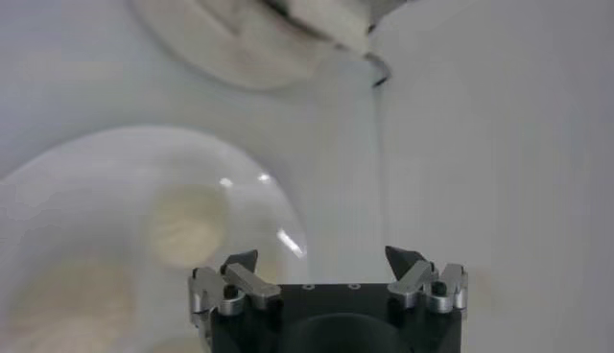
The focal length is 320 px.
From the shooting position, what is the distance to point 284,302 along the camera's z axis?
0.152 m

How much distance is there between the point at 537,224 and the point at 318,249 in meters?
0.277

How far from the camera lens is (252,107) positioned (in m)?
0.411

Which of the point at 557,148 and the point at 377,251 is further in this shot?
the point at 377,251

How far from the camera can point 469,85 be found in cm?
47.7

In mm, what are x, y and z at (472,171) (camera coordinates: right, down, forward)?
(234, -16, 452)

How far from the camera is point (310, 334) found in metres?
0.130

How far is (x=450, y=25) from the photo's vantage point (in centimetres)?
52.9

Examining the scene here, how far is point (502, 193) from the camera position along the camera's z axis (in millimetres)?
420

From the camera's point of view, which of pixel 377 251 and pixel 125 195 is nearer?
pixel 125 195

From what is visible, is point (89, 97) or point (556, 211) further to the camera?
point (556, 211)

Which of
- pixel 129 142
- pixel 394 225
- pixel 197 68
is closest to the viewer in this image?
pixel 129 142

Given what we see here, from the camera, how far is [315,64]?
302 mm

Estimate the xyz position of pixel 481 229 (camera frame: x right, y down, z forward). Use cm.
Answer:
(23.6, 6.5, 43.2)

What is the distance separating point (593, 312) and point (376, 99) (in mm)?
434

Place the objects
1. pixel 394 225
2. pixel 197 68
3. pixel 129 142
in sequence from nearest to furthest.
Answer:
pixel 129 142 → pixel 197 68 → pixel 394 225

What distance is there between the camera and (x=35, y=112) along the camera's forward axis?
26.4cm

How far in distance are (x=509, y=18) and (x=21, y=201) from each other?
2.024 feet

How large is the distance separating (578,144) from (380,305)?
381mm

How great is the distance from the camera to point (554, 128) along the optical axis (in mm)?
397

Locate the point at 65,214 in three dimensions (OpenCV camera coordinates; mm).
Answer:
(-199, 26, 255)

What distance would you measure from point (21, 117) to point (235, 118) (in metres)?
0.199

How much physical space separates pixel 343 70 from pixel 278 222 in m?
0.316
